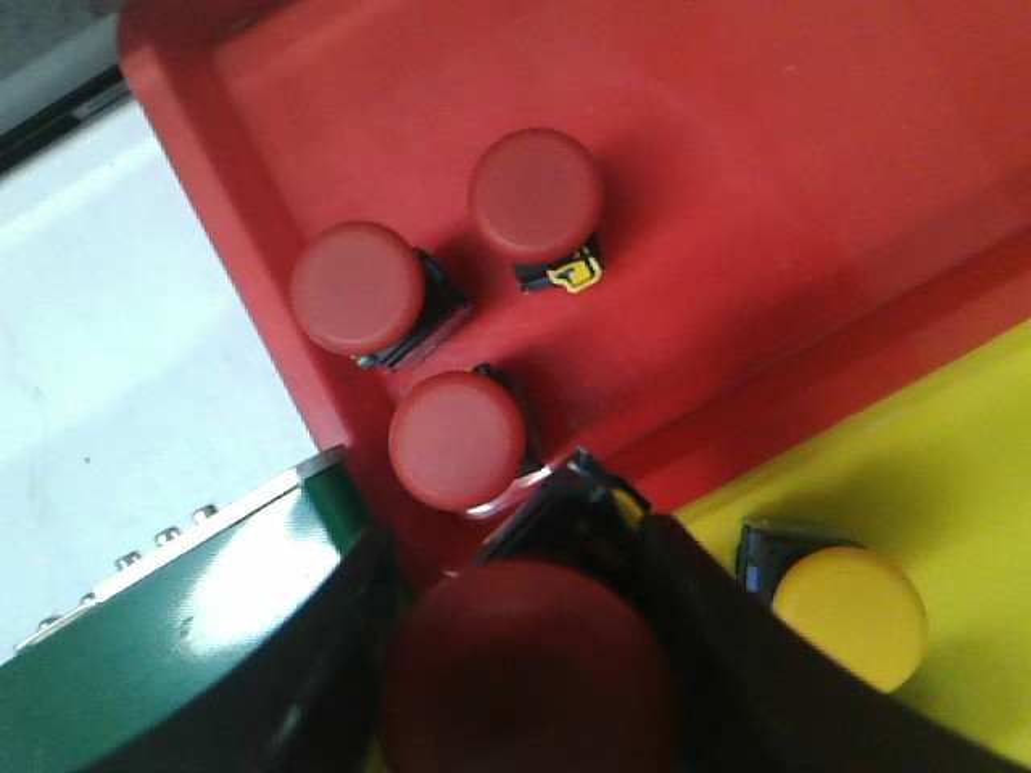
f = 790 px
Operator: Would you say the red-capped button at [360, 285] is wider than 3.3 in?
Robot: No.
Operator: Checking: how far is the red tray from my camera right now?
Robot: Around 11 in.
Operator: At what distance from the camera does the red-capped button at [360, 285] appear?
Robot: Around 9 in.
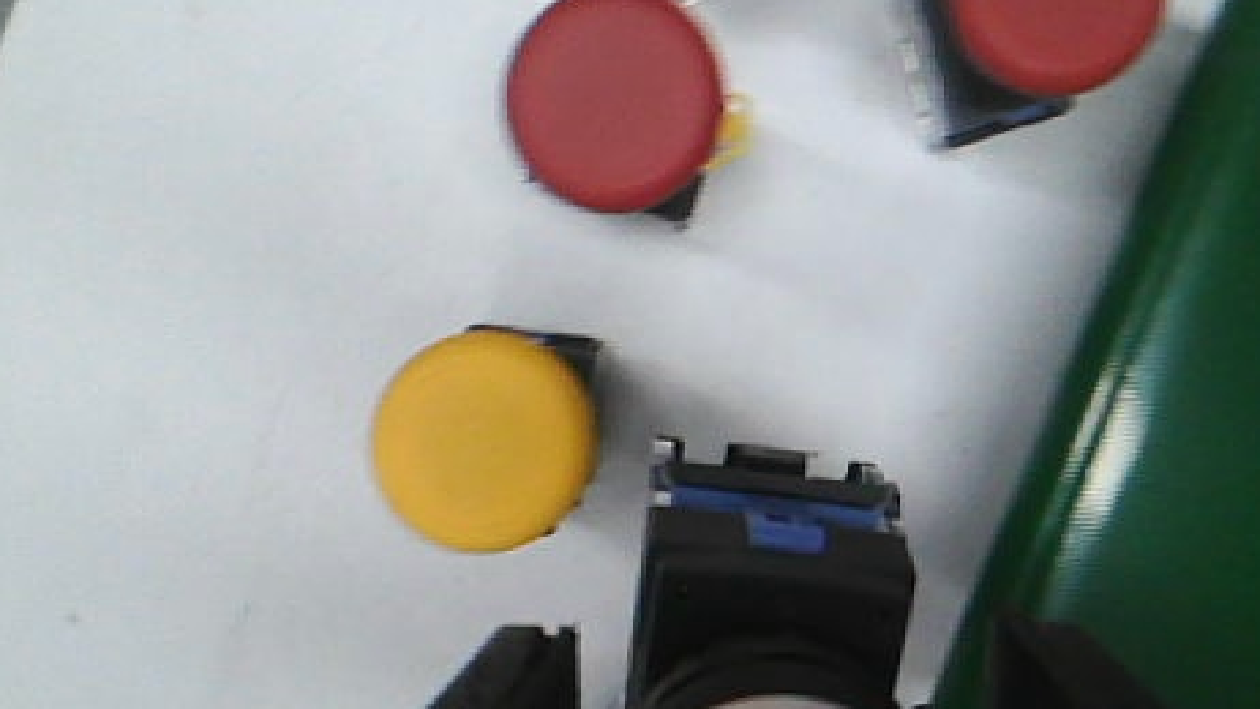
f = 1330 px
Operator: Would you say the yellow button at [486, 443] is wider than 1 in?
Robot: Yes.
Operator: Checking: how far is the red button at [615, 74] from my camera right now?
Robot: Around 9 in.
Operator: At what distance from the camera does the yellow button at [486, 443] appear?
Robot: Around 9 in.
